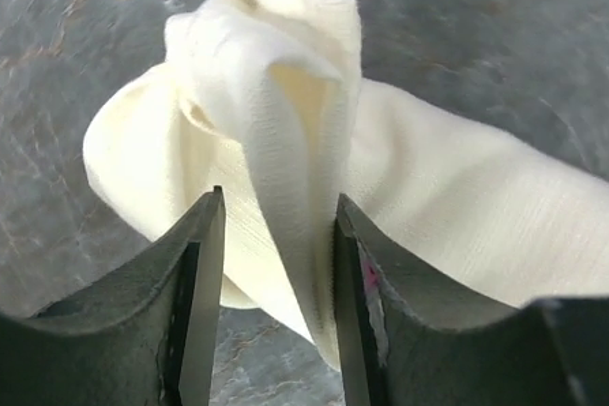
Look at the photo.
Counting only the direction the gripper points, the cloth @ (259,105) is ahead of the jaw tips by 0.5 centimeters.
